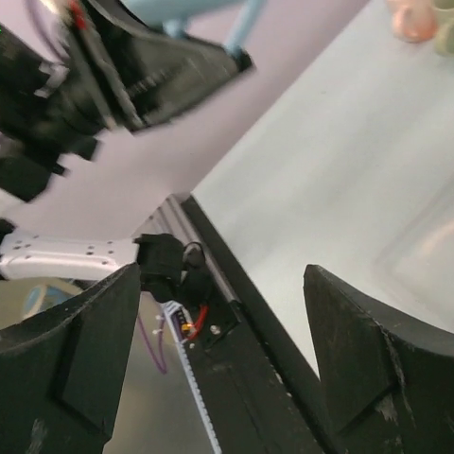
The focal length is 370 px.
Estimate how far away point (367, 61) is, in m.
0.652
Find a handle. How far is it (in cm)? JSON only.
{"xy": [445, 46], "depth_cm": 50.3}
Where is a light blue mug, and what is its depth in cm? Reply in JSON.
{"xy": [170, 14], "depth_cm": 25.2}
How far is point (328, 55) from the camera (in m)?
0.738
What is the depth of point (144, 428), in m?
0.579
